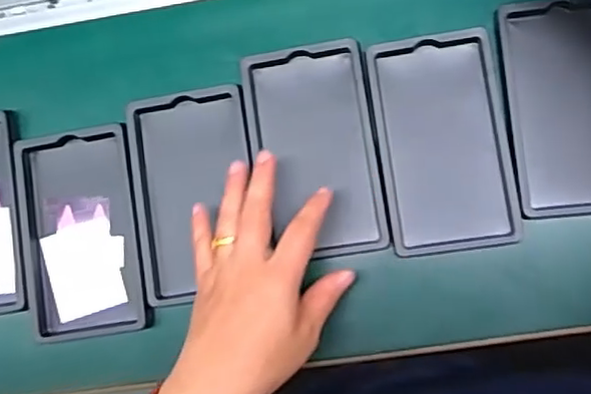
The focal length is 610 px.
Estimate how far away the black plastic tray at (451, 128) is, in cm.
46.4
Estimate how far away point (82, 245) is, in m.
0.471
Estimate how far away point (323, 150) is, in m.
0.452
